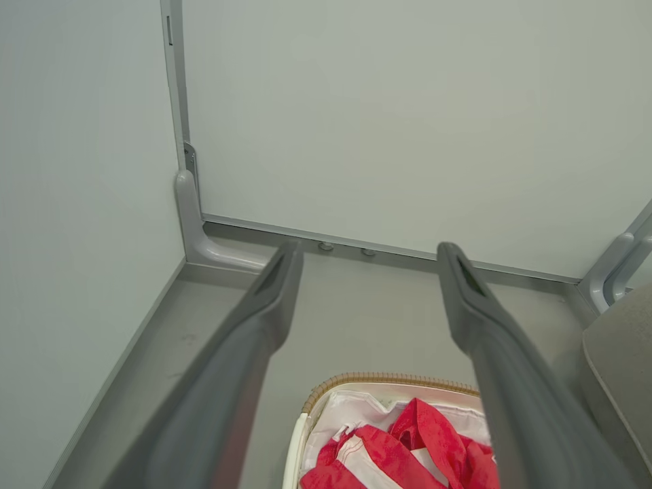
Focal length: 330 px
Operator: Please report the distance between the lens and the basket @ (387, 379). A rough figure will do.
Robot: Around 0.43 m.
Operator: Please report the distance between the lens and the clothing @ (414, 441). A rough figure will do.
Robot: Around 0.42 m.
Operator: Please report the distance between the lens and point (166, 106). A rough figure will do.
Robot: Around 0.46 m.
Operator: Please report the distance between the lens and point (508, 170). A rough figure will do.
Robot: Around 0.61 m.
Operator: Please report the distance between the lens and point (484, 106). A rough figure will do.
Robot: Around 0.54 m.
